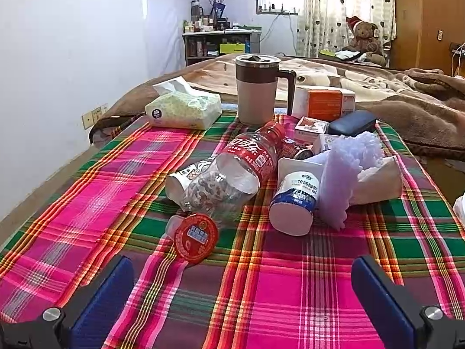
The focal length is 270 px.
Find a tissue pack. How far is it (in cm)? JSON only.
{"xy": [183, 110], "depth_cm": 48.8}
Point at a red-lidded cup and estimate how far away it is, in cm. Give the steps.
Pixel: (194, 237)
Edges: (177, 255), (212, 219)
Apparent size = sqrt((212 - 177)**2 + (255 - 219)**2) = 50 px
Actual size ~ 4.6 cm
Depth = focal length * actual size / apparent size = 270 * 4.6 / 50 = 24.8 cm
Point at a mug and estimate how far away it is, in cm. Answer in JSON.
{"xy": [258, 89], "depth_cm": 47.9}
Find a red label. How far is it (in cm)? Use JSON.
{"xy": [251, 155], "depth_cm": 27.7}
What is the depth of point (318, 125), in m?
0.451
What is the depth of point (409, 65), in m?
1.833
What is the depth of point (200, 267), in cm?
23.2
